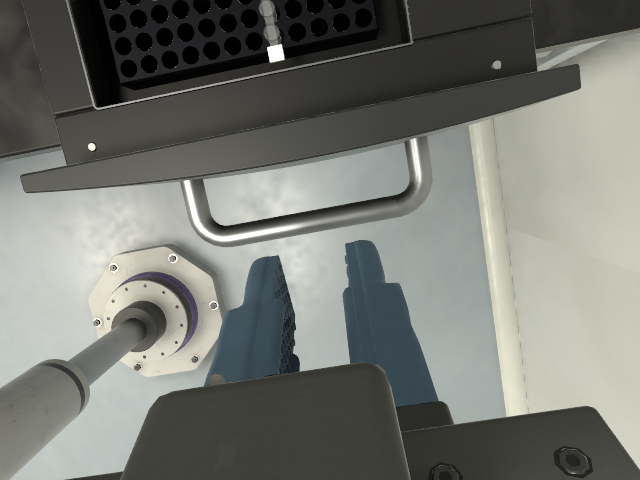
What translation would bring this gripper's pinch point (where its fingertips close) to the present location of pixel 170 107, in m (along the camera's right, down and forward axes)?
(-0.062, -0.070, 0.021)

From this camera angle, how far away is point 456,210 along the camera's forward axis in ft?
3.703

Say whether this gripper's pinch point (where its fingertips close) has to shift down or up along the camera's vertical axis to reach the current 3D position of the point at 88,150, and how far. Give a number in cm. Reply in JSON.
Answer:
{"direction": "up", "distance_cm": 5.3}

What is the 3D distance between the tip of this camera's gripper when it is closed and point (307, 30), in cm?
10.1

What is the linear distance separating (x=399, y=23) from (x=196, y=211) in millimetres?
119

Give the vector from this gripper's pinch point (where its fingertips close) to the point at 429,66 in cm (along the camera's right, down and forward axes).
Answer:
(4.4, -8.4, 1.4)

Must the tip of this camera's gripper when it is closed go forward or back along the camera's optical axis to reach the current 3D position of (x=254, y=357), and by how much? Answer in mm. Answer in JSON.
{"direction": "back", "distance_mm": 51}

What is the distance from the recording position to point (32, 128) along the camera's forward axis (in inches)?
13.90

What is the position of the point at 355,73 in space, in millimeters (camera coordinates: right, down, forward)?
(14, -67, 173)

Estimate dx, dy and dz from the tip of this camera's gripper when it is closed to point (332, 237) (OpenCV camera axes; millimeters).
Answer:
(34, -22, 998)

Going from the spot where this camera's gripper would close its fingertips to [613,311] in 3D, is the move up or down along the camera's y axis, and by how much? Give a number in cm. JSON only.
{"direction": "down", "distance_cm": 9.9}

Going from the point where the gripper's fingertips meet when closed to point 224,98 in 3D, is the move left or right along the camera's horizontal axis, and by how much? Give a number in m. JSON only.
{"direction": "left", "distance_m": 0.039}

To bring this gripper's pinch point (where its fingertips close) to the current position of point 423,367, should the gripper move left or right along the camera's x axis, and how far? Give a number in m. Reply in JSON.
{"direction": "right", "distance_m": 0.023}

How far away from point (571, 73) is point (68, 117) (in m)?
0.194

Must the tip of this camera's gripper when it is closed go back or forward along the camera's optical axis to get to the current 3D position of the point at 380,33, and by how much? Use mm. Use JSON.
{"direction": "forward", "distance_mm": 27}

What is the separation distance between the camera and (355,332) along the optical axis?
108mm

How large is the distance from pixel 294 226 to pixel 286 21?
8.4 cm

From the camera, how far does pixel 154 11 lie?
177 mm

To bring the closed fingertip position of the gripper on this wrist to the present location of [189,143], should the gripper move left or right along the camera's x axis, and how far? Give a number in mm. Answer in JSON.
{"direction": "left", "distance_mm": 46}

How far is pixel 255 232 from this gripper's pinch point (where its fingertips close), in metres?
0.045
